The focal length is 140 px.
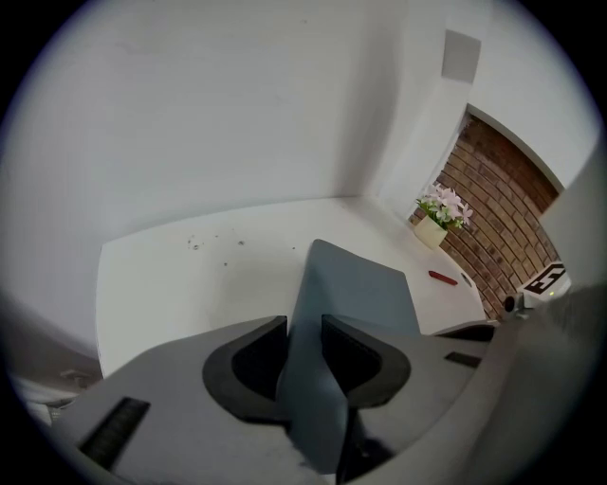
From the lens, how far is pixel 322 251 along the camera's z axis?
0.166 m

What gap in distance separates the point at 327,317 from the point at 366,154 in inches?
16.96

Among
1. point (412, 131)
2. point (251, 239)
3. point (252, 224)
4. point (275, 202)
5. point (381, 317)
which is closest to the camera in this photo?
point (381, 317)

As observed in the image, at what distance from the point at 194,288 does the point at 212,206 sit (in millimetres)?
125

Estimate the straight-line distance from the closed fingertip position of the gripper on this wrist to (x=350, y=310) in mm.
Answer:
44

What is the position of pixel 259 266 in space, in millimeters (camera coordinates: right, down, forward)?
(-47, 26, 148)

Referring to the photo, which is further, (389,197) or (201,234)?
(389,197)

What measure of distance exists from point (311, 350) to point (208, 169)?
0.734 ft

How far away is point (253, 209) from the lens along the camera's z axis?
0.217 meters

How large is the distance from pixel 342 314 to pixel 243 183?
21.2 cm

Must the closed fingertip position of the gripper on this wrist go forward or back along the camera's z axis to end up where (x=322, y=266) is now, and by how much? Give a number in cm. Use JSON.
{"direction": "forward", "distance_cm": 4.0}

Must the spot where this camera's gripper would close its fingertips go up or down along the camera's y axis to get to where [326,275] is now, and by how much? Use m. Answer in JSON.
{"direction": "up", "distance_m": 0.019}

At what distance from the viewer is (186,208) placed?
0.157 meters

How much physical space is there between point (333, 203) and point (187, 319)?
1.144 ft

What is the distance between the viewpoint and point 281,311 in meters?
0.120

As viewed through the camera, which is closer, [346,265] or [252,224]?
[346,265]

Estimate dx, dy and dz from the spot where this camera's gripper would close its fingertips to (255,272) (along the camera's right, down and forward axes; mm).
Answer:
(-57, -23, 31)

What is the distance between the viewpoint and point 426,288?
218mm

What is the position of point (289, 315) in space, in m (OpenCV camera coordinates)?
(-0.013, 0.066, 0.120)

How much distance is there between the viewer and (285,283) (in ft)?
0.469

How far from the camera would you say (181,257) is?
0.394 feet

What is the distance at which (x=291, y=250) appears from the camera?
180 millimetres

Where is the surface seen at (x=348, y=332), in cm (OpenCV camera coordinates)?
(2.5, 4.9, 6.9)

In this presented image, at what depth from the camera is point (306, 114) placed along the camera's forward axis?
6.90 inches

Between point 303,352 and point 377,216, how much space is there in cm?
40.9

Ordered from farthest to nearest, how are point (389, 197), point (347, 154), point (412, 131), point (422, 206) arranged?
point (389, 197) > point (412, 131) > point (422, 206) > point (347, 154)
